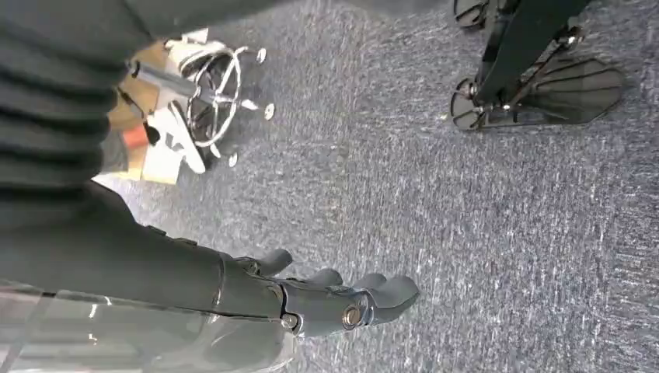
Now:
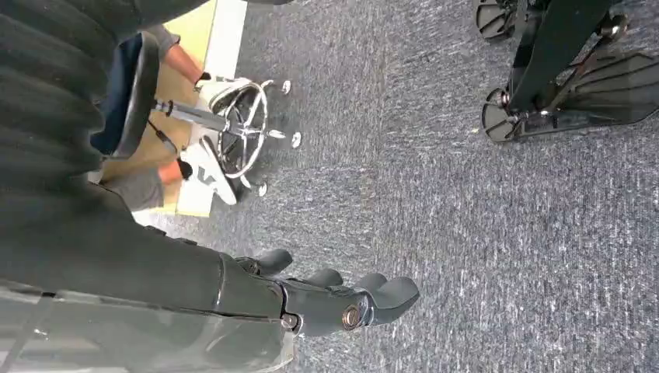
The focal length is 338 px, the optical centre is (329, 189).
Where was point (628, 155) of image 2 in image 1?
[574, 153]
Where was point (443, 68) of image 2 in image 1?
[418, 53]
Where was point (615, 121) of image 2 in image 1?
[567, 120]
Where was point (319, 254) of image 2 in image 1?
[287, 227]
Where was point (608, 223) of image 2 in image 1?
[550, 213]
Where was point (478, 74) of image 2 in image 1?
[450, 62]
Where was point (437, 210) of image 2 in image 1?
[402, 192]
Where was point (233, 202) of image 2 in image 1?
[202, 171]
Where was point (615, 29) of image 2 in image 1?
[571, 39]
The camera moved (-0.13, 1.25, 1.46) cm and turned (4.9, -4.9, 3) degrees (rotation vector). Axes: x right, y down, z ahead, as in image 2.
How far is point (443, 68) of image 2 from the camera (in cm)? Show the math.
In image 1: (418, 53)
Lens distortion: small
Without the rotation = (418, 53) rotated by (-4.9, 4.9, -3) degrees = (440, 77)
Parallax in y = 77 - 68 = 9 px, too small to triangulate
Depth: about 67.4 cm
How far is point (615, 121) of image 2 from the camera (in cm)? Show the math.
In image 1: (567, 120)
Lens distortion: small
Without the rotation = (567, 120) rotated by (-4.9, 4.9, -3) degrees = (605, 132)
Parallax in y = 132 - 121 = 11 px
Pixels from centre = 132 - 189 = -57 px
Depth = (focal length * move down - pixels from centre * move ahead) / parallax = (338 * 1.25 - (-57) * 1.46) / 11 = (422.5 - (-83.22)) / 11 = 505.72 / 11 = 46.0 cm
